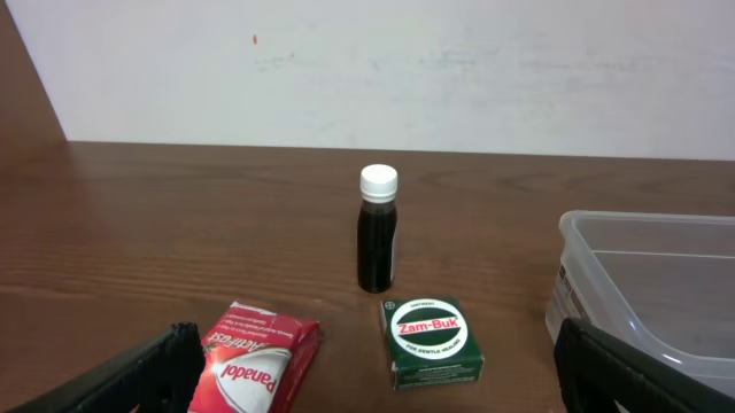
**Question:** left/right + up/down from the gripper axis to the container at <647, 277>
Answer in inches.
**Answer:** To center the container at <647, 277> on the tool axis, the gripper moves 8.8 inches right and 4.3 inches down.

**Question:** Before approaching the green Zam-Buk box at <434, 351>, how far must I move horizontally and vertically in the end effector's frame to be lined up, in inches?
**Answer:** Move 1.8 inches right and 5.2 inches down.

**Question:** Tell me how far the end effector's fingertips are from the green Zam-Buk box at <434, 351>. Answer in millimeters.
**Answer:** 184 millimeters away.

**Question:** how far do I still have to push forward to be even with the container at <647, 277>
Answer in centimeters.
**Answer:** 17.3 centimeters or so.

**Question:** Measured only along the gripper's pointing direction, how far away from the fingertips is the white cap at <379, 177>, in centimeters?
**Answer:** Approximately 20.0 centimeters.

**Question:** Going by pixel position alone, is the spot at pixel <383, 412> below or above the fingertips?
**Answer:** In the photo, the spot at pixel <383, 412> is below the fingertips.

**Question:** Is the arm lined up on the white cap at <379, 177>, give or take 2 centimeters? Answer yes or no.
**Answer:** no

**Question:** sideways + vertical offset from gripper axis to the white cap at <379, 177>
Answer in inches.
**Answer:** It's 0.3 inches right and 1.4 inches down in the gripper's frame.

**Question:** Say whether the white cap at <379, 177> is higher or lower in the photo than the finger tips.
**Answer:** The white cap at <379, 177> is higher in the photo.

